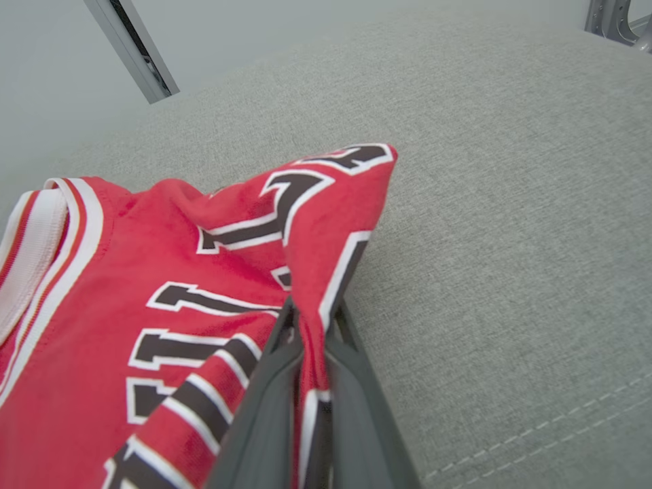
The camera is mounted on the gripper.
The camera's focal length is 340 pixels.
Let me know the depth of point (70, 207).
About 15.9 cm.
For this photo, is point (88, 205) or point (275, 120) closer to the camera?
Point (88, 205).
Which one is closer to the lens, point (277, 157) or point (102, 150), in this image?
Point (277, 157).
Measure how far point (409, 110) and point (70, 207) are from each other.
About 20.4 cm.
